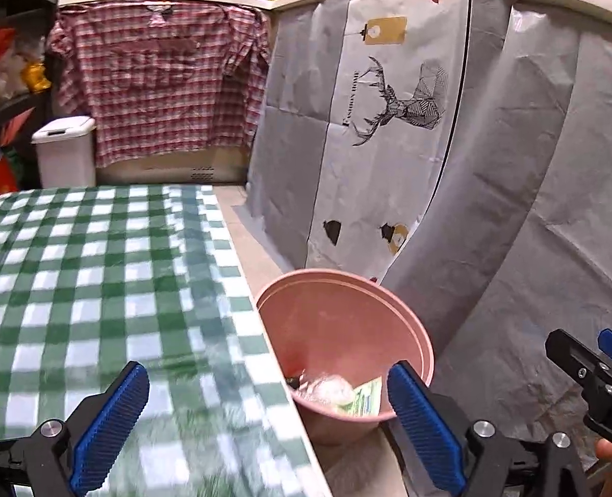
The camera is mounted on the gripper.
In this image, the depth of the green-checked table at (64, 276) is roughly 288 millimetres.
Point (257, 400) appears at a camera distance of 236 millimetres.
Point (332, 347) has a depth from the camera of 526 millimetres.
Looking through the camera, point (341, 401) is about 437 millimetres away.
The distance from point (16, 393) to the green-checked table at (64, 276) is 165 millimetres.
From the viewpoint of this photo, point (412, 116) is 483 millimetres away.
